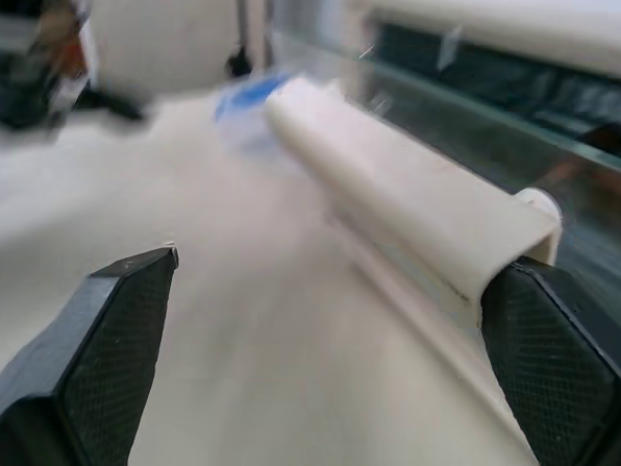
* **point (117,416) camera depth:** 6.8 cm
* **point (578,376) camera depth:** 6.3 cm
* **point (113,362) camera depth:** 6.7 cm
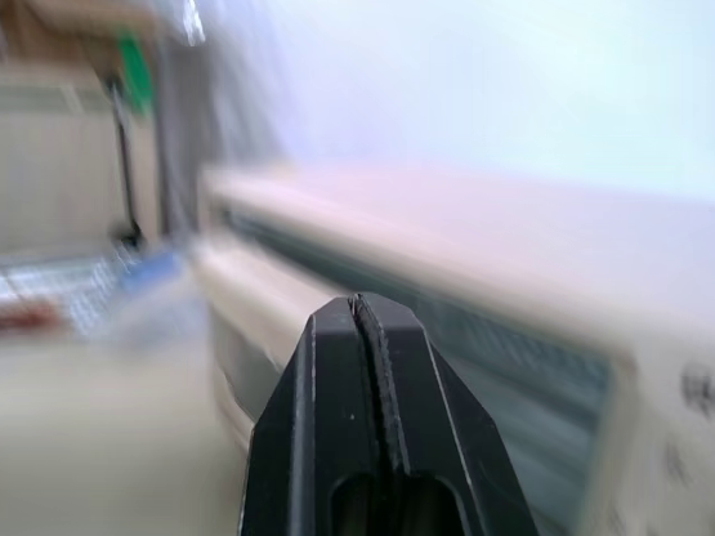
* **point (695,436) camera depth:** 12.6 cm
* **point (381,343) camera depth:** 7.3 cm
* **point (460,275) camera depth:** 17.5 cm
